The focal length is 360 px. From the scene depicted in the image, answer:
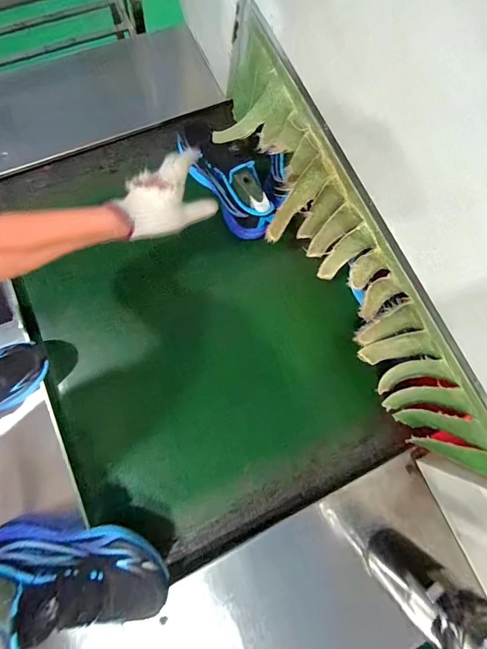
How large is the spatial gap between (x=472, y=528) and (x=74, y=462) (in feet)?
2.052

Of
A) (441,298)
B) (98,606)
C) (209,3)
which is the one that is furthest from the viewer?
(209,3)

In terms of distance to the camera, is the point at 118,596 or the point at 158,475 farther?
the point at 158,475

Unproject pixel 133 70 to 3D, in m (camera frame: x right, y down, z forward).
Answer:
(-0.252, -0.585, 0.732)

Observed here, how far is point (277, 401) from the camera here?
72.5 cm

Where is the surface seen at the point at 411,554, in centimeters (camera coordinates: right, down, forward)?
(24.1, 32.3, 62.0)

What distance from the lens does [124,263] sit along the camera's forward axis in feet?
2.252

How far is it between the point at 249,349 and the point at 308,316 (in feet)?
0.442

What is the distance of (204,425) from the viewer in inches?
27.40

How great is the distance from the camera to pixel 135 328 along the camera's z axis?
0.704 metres

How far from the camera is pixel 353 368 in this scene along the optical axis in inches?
29.33

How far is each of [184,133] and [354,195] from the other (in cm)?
42.9

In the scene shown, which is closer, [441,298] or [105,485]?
[441,298]

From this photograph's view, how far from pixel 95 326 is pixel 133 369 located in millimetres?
110

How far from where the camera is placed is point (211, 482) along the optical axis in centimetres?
68.4

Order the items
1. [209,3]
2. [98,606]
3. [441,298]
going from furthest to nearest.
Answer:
[209,3] → [98,606] → [441,298]

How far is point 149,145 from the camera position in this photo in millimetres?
721

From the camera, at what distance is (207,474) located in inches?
26.99

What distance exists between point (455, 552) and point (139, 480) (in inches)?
20.75

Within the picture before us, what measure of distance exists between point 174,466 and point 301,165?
556mm

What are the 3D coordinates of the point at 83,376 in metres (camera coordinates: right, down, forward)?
(-0.296, 0.085, 0.672)

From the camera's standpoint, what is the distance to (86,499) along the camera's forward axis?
0.641m

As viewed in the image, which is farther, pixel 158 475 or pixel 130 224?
pixel 158 475
